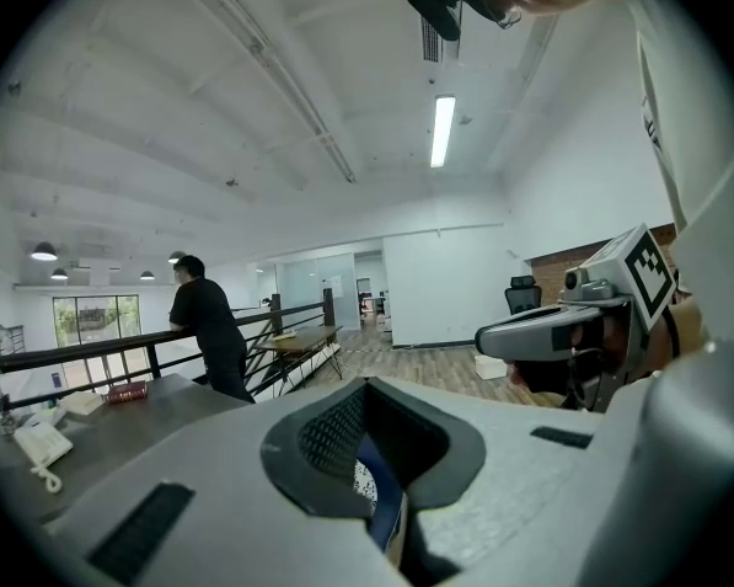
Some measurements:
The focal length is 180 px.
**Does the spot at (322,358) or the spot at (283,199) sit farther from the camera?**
The spot at (283,199).

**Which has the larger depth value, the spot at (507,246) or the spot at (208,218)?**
The spot at (208,218).

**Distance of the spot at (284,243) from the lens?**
~4.06 metres.

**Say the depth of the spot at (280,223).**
~4.04 metres.

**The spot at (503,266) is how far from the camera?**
~3.11 metres.

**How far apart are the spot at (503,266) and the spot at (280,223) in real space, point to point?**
~4.93 metres.

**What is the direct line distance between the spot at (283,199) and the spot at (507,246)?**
~5.05 metres.

